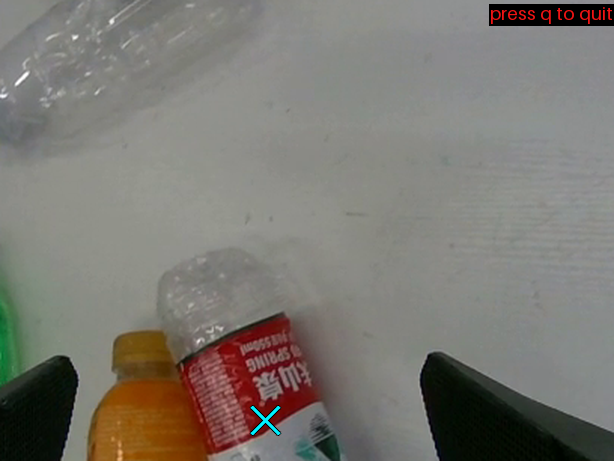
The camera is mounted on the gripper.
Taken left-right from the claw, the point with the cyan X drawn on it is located 0.006 m to the right.
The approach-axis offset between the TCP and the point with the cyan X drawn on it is 0.039 m.
